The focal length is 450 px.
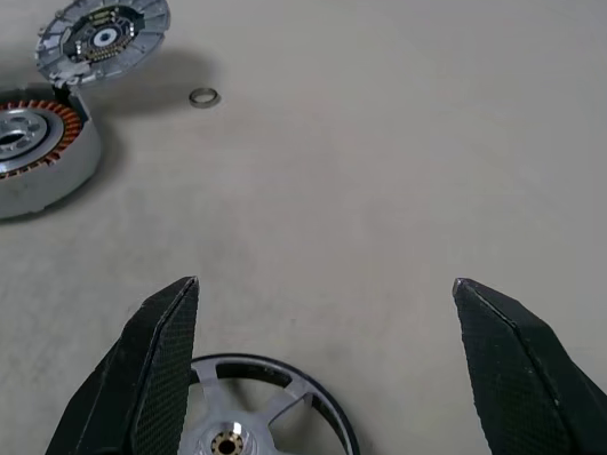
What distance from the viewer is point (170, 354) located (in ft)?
0.27

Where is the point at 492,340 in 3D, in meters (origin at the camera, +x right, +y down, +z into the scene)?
(0.036, 0.021, 0.088)

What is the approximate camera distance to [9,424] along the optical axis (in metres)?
0.15

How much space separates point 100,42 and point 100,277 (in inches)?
5.94

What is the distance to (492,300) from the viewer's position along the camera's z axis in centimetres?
9.3

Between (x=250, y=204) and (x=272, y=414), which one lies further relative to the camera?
(x=250, y=204)

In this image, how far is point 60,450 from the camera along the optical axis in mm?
60

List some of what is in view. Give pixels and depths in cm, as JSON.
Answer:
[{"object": "rotor", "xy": [249, 438], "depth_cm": 13.6}]

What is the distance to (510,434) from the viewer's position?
0.08 metres

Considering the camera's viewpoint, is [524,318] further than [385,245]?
No

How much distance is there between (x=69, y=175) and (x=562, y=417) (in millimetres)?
225

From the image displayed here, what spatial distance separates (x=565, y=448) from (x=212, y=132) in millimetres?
222

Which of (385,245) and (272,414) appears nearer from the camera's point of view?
(272,414)

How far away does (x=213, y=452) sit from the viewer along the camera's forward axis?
13.3 centimetres

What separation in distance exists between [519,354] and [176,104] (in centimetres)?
23.9

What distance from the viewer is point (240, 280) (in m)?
0.19

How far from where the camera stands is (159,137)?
24.7 cm

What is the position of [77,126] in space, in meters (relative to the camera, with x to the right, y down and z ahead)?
(-0.122, -0.055, 0.237)
